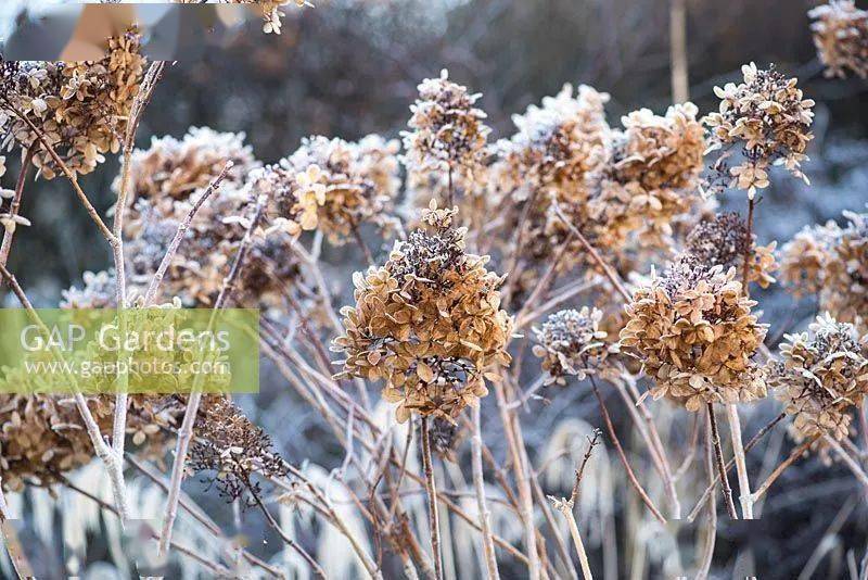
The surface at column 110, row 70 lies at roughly 92.8 cm from the camera.
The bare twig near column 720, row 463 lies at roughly 94.0 cm from the camera.
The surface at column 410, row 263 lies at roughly 89.0 cm from the camera.
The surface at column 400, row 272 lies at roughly 89.0 cm from the camera.
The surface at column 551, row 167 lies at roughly 108.9 cm from the camera.
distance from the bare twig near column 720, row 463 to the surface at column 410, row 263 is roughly 28.0 cm
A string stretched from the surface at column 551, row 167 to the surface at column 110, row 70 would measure 38.2 cm.
